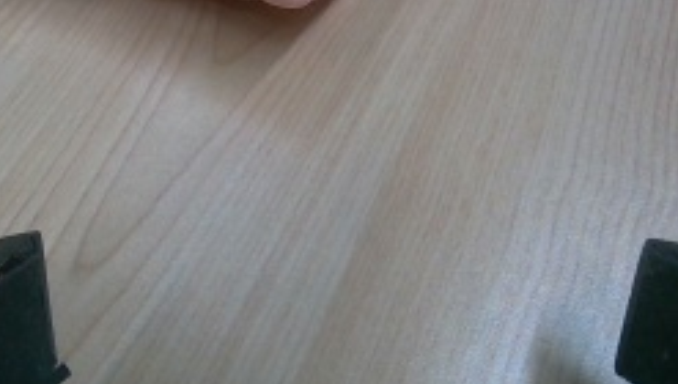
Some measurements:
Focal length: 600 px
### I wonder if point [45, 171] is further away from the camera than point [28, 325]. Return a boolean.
True

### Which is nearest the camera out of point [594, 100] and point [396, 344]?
Point [396, 344].

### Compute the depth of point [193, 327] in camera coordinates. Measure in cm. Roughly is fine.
11 cm.

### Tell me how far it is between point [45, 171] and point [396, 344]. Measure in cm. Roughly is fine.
8 cm.

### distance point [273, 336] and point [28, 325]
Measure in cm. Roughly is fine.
4 cm.

